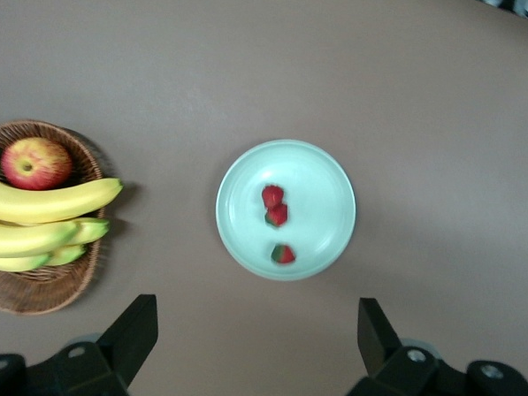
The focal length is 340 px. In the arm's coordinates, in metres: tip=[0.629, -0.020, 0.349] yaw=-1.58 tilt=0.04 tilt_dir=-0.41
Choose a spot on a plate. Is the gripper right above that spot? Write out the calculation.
Plate: at (313, 179)
Spot straight below the gripper: (268, 221)
Gap right in the picture ≈ 0.065 m
Gap up in the picture ≈ 0.057 m
Picture right, in the arm's axes = (cos(yaw), sin(yaw)) = (cos(-1.58), sin(-1.58)) = (-0.009, -1.000)
Picture up, in the arm's axes = (-sin(yaw), cos(yaw)) = (1.000, -0.009)
Move = gap right × picture right + gap up × picture up = 0.065 × (-0.009, -1.000) + 0.057 × (1.000, -0.009) = (0.056, -0.066) m
Goal = tip + move = (0.629, -0.020) + (0.056, -0.066) = (0.685, -0.086) m
Distance to move = √(0.056² + (-0.066)²) = 0.087 m
Lined up (within 0.02 m)? 0.087 ≥ 0.02, so no
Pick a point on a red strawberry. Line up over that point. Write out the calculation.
Red strawberry: at (283, 255)
Spot straight below the gripper: (268, 221)
Gap right in the picture ≈ 0.019 m
Gap up in the picture ≈ -0.050 m
Picture right, in the arm's axes = (cos(yaw), sin(yaw)) = (cos(-1.58), sin(-1.58)) = (-0.009, -1.000)
Picture up, in the arm's axes = (-sin(yaw), cos(yaw)) = (1.000, -0.009)
Move = gap right × picture right + gap up × picture up = 0.019 × (-0.009, -1.000) + (-0.050) × (1.000, -0.009) = (-0.050, -0.019) m
Goal = tip + move = (0.629, -0.020) + (-0.050, -0.019) = (0.579, -0.039) m
Distance to move = √((-0.050)² + (-0.019)²) = 0.053 m
Already lined up (within 0.02 m)? 0.053 ≥ 0.02, so no
